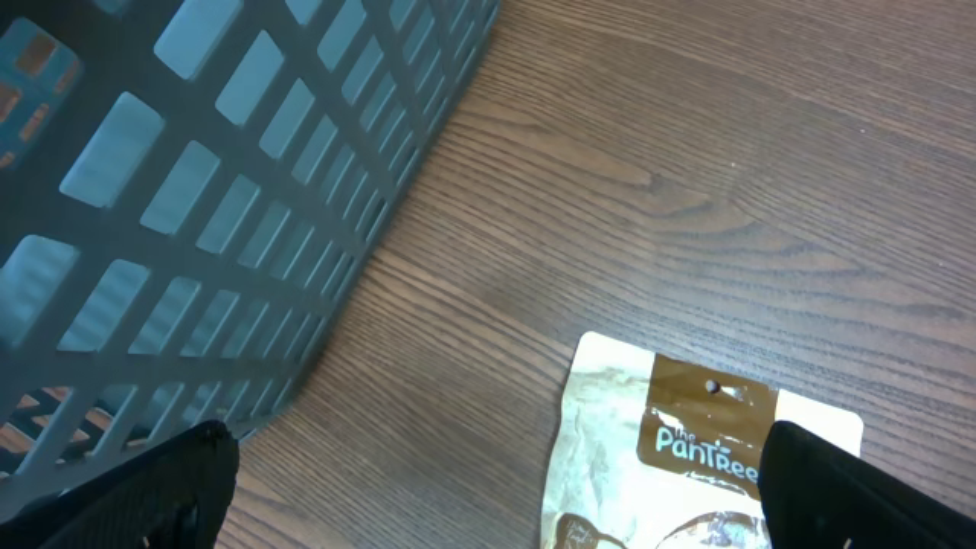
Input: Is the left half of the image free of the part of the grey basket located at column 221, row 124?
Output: no
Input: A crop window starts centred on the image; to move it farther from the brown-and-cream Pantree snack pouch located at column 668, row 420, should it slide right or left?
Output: left
